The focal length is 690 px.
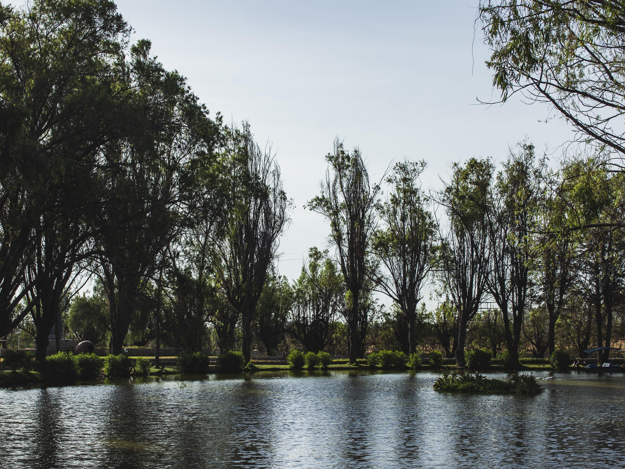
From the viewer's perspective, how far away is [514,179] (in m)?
50.2

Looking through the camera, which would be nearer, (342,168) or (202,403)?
(202,403)

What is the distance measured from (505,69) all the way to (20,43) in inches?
834

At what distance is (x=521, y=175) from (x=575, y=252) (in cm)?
3697

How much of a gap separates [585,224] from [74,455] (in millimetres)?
10194

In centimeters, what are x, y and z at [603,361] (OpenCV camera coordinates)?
(2012, 883, 4861)

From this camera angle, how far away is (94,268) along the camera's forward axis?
32239mm

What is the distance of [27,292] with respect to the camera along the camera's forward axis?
93.6ft

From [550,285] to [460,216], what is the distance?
802 cm

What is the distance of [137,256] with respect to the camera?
2764 centimetres

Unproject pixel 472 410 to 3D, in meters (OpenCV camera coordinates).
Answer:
(4.52, 4.98, 19.78)

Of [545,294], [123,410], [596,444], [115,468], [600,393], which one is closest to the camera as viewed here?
[115,468]

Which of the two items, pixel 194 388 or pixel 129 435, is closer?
pixel 129 435

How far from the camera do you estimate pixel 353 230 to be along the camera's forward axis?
5419cm

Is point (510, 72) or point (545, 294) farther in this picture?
point (545, 294)

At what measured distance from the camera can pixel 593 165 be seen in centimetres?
1326

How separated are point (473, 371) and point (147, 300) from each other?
69.0 feet

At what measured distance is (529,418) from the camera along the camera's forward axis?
1780 cm

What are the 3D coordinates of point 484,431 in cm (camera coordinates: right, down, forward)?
(376, 431, 1528)

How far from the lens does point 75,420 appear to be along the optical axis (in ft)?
54.9

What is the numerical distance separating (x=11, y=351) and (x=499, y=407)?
25.7 meters

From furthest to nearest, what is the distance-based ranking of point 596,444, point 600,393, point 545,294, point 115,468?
point 545,294
point 600,393
point 596,444
point 115,468

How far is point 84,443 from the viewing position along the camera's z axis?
1327 cm
